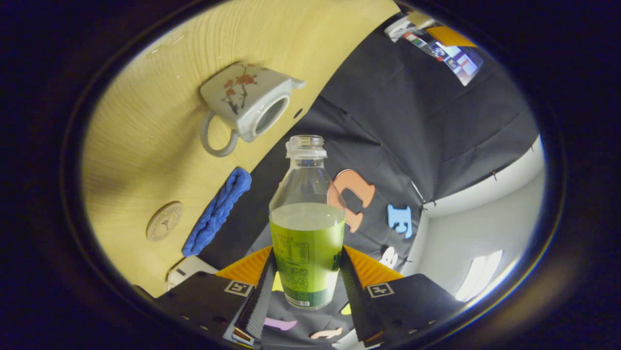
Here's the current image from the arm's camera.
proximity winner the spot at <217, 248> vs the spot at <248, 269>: spot at <248, 269>
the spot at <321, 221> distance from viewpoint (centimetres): 10
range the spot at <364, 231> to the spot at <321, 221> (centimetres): 87
